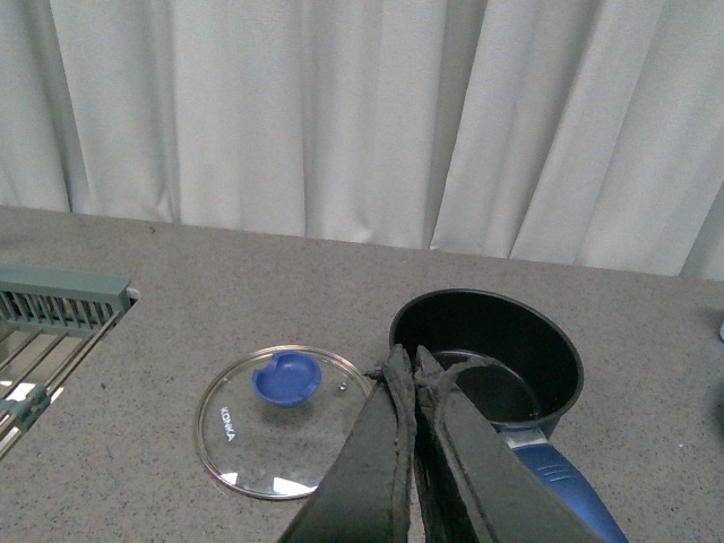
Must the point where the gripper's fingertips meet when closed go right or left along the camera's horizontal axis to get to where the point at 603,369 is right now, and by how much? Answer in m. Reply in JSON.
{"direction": "right", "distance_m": 0.268}

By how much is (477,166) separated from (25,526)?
1.961 feet

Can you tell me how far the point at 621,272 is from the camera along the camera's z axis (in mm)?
696

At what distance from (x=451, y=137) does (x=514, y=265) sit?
21.7 cm

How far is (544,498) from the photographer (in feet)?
0.200

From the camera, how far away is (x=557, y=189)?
62.7 cm

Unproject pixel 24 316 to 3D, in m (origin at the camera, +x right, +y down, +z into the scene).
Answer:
(-0.464, 0.051, 0.615)

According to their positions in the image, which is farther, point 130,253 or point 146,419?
point 130,253

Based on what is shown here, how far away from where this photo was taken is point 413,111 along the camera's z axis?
1.910 feet

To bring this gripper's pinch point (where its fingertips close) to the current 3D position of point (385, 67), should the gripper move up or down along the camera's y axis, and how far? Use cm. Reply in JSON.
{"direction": "up", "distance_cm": 28.1}

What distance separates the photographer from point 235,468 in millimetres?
377

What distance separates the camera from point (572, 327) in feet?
1.882

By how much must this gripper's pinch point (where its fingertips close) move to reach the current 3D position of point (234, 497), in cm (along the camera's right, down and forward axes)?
(-11.2, 15.6, 25.7)

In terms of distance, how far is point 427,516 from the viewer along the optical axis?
85 mm

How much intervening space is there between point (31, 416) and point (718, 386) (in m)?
0.732

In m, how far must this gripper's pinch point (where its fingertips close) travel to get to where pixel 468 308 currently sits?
0.389

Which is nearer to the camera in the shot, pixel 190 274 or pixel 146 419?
pixel 146 419

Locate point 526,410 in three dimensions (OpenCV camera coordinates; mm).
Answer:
(165, 131, 450)

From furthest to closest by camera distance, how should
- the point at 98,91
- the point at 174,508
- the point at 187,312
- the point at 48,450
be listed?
the point at 98,91
the point at 187,312
the point at 48,450
the point at 174,508

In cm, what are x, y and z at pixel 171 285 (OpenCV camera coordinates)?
(-25.0, 0.9, 59.1)

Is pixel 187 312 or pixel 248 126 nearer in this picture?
pixel 187 312

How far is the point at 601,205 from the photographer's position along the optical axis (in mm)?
653

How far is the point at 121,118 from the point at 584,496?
0.695 metres

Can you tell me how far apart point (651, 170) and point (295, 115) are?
48.8 cm

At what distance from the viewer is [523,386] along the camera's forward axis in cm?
47.2

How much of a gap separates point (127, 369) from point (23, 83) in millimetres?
457

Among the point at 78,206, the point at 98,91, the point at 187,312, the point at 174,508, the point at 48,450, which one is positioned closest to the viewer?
the point at 174,508
